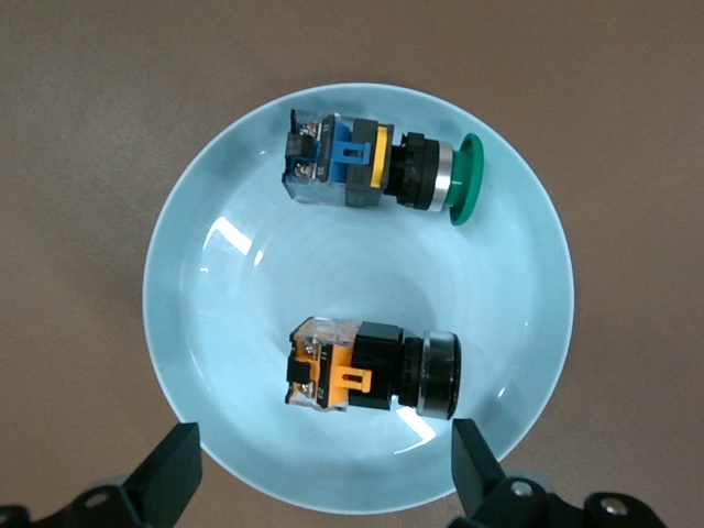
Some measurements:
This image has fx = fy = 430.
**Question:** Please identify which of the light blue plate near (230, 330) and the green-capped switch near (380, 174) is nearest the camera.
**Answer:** the green-capped switch

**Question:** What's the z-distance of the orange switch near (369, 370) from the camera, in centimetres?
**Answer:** roughly 16.3 centimetres

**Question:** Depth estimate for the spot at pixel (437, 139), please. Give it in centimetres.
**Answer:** roughly 19.2 centimetres

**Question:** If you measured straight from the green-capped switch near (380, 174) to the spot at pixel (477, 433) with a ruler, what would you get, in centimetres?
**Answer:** roughly 9.8 centimetres

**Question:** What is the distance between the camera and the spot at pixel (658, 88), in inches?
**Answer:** roughly 8.0 inches

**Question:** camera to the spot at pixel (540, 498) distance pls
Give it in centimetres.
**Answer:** roughly 10.0 centimetres

